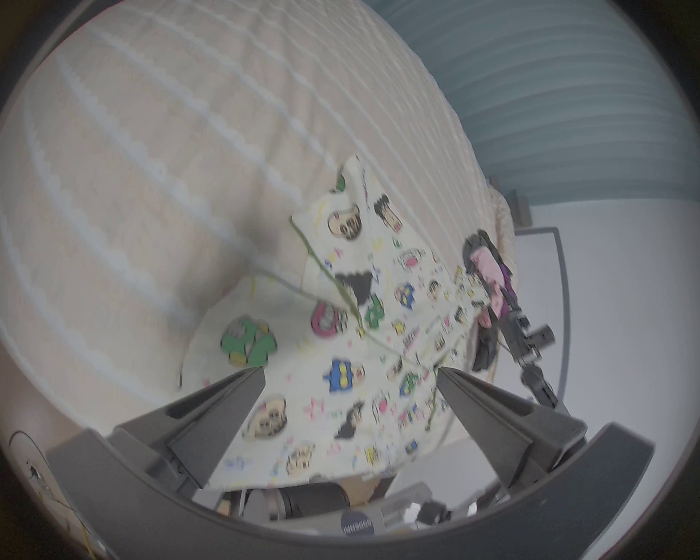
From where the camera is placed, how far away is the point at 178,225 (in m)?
0.120

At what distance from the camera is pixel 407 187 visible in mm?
330

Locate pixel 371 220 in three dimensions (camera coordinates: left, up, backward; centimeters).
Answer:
(-3.2, 8.6, -26.2)

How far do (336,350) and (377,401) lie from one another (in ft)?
0.407

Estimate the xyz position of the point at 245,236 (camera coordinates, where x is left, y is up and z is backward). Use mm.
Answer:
(94, 40, -156)

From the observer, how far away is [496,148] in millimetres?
955

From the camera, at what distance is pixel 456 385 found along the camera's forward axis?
7.1 centimetres

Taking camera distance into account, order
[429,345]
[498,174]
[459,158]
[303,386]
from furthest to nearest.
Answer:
[498,174] → [459,158] → [429,345] → [303,386]

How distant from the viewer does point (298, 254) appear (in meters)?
0.190

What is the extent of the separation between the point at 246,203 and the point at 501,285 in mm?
756

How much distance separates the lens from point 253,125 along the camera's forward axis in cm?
15.4

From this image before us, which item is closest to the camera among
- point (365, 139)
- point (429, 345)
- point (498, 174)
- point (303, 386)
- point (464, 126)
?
point (303, 386)

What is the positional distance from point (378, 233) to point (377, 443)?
1.086 ft

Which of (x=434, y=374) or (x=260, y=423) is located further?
(x=434, y=374)

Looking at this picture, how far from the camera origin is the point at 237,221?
0.499 feet

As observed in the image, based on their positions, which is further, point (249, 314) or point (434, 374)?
point (434, 374)

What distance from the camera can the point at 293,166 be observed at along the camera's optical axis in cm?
18.6

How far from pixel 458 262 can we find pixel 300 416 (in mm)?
513

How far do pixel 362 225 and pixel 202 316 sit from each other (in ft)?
0.671

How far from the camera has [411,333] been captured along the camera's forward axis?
1.041ft

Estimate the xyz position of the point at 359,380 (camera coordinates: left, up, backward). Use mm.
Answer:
(-13, -132, -231)

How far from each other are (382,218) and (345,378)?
0.229 metres

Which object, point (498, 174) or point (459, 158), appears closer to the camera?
point (459, 158)
